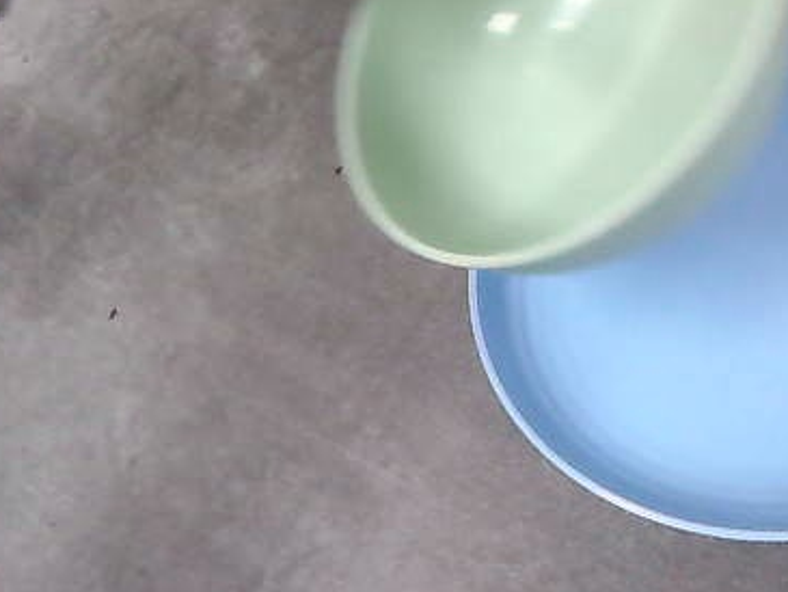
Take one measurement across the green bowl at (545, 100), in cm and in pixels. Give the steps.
Actual span ≈ 13.4 cm
Edge pixels: (340, 78), (782, 78)
Span in pixels = 782 - 340 = 442 px
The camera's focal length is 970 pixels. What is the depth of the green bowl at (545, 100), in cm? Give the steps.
Distance from the camera = focal length × actual span / span in pixels = 970 × 13.4 / 442 = 29.4 cm
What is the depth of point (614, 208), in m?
0.254
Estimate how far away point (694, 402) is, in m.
0.339
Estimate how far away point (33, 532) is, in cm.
42.0
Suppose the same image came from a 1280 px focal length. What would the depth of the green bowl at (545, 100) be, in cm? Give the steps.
Distance from the camera = focal length × actual span / span in pixels = 1280 × 13.4 / 442 = 38.8 cm
